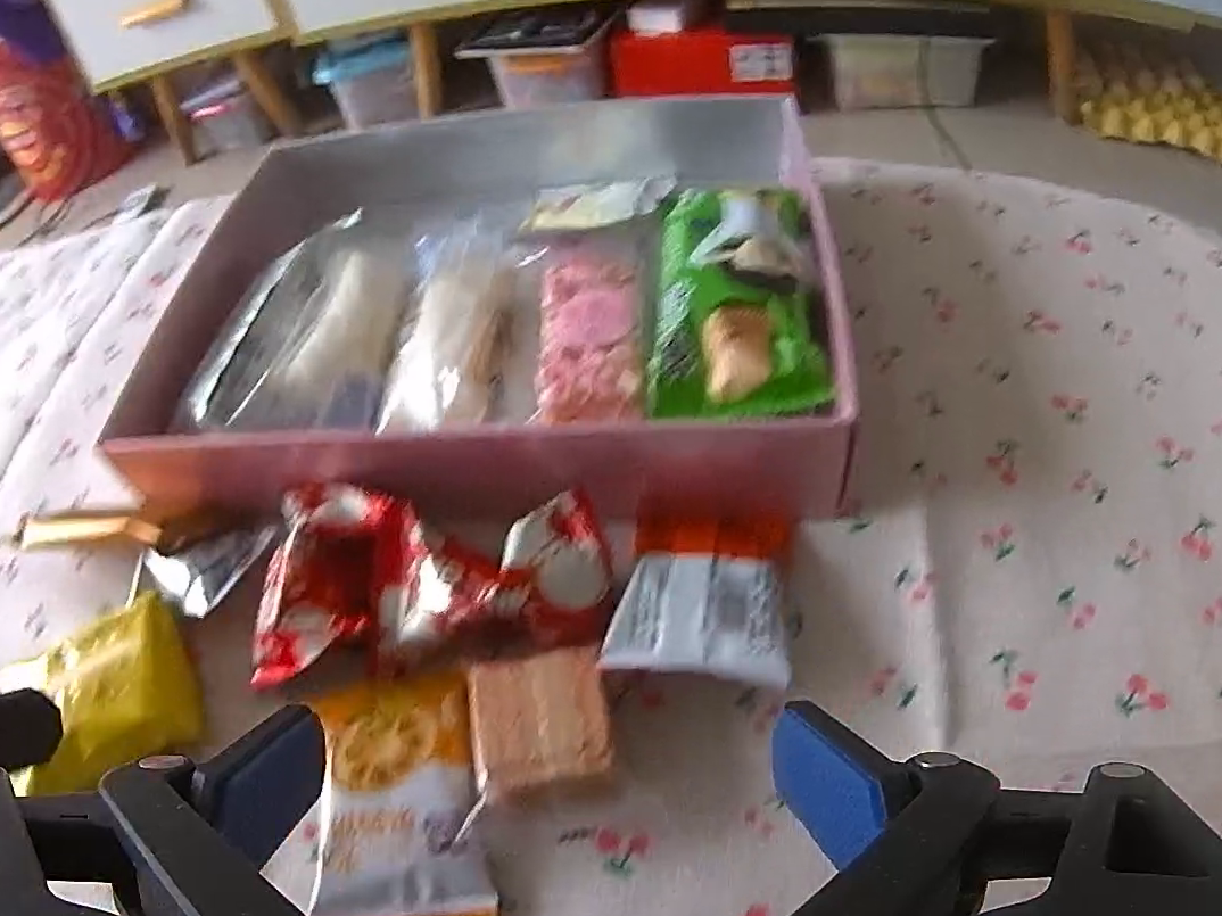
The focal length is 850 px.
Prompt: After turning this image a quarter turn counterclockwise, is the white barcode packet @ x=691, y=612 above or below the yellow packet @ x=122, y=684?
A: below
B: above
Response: B

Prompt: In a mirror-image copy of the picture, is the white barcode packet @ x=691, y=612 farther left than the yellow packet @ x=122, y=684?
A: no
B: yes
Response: B

